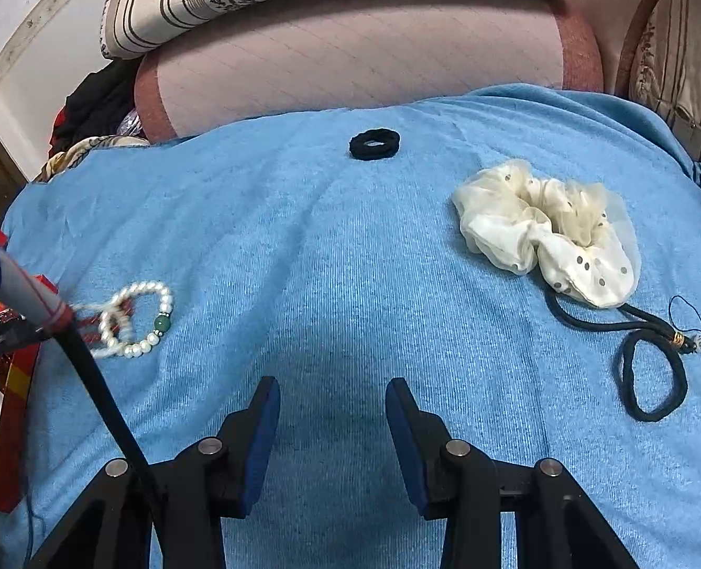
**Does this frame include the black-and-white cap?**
nope

**What is the depth value of point (223, 102) in cm?**
40.6 cm

